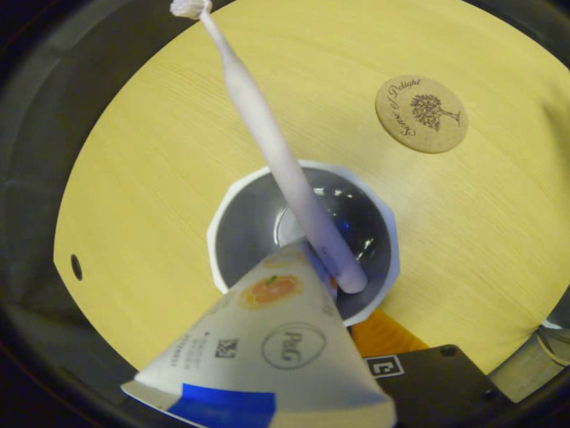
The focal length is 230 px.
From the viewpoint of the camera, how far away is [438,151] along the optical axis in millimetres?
199

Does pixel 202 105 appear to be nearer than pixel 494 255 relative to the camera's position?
No

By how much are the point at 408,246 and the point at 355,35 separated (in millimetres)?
347

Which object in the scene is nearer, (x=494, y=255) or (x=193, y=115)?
(x=494, y=255)

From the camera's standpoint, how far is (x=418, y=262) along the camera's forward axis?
20.7 cm

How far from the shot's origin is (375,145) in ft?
0.72

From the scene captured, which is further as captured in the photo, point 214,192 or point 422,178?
point 214,192

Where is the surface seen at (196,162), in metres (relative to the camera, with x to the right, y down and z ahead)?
(-0.120, -0.074, 0.277)

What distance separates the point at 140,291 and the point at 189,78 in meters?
0.41

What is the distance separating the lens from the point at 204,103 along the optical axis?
0.28 metres

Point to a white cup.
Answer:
(302,237)

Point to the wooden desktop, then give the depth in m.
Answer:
[487,227], 0.181 m

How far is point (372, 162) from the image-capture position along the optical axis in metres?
0.22

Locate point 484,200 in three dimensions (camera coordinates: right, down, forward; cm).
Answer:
(22.5, -1.3, 18.2)

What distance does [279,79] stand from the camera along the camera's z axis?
0.25 meters

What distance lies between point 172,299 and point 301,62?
42.6 cm

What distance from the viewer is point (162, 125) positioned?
0.990 ft

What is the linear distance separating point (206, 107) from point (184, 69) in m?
0.14

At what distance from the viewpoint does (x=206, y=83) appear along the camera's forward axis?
284 mm
